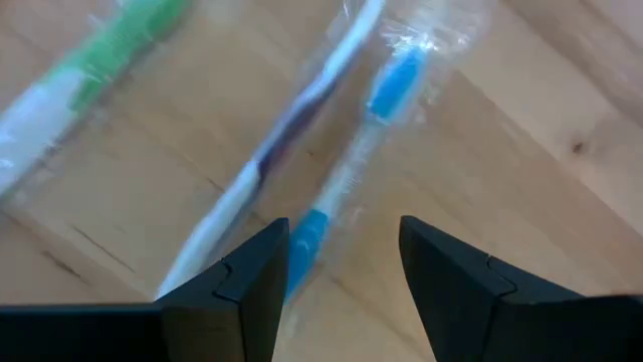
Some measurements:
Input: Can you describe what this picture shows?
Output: A black two-fingered gripper is above a wooden surface with several long, thin items in clear plastic, coloured blue, green, white and dark purple.
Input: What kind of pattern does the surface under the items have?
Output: Wood grain with a knot
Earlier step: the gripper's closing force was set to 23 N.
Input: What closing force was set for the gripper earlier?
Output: 23 N
Input: Checking: how far is the spot at (425, 187) from my camera right now? I need it in inches. Reply in plain English.
Output: The estimated depth of the spot at (425, 187) from the camera is 4.8 inches.
Input: hey which is further back, the spot at (610, 183) or the spot at (129, 87)
Reply in plain English.
Output: Of the spot at (610, 183) and the spot at (129, 87), the more remote from the camera is the spot at (610, 183).
Input: Work out how far the point near (332, 196) is from the camera's viewpoint. I need it in inches. Reply in plain English.
Output: The point near (332, 196) appears at a camera distance of 4.7 inches.
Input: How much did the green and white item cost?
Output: I can't tell its price from the photo.
